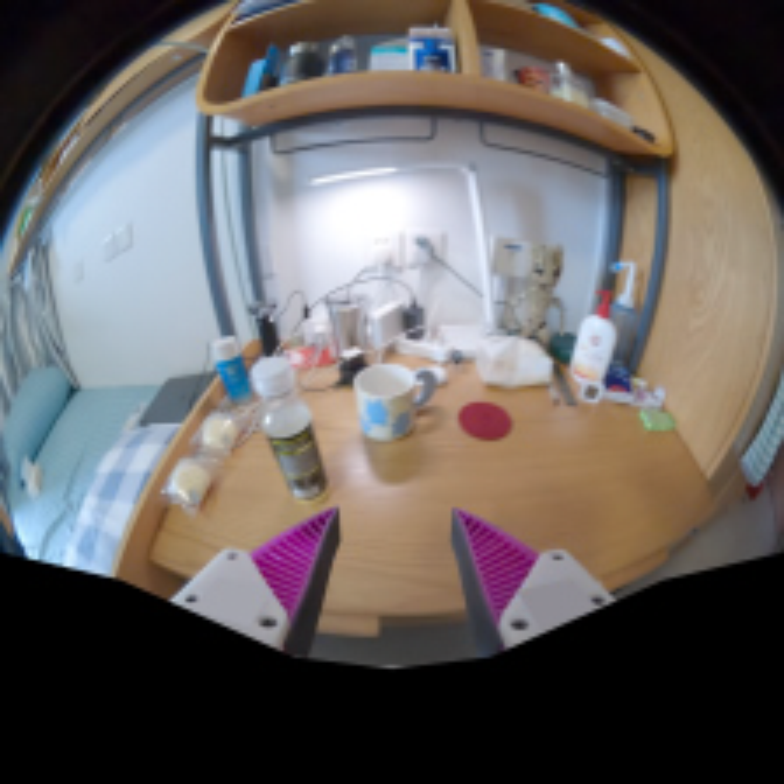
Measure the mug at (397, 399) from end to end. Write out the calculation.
True size: about 10.9 cm
Opposite edges: (392, 364), (404, 437)
Apparent size = sqrt((404 - 392)^2 + (437 - 364)^2) = 74 px
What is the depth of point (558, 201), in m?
0.532
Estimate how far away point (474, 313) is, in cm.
71.3
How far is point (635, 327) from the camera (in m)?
0.503
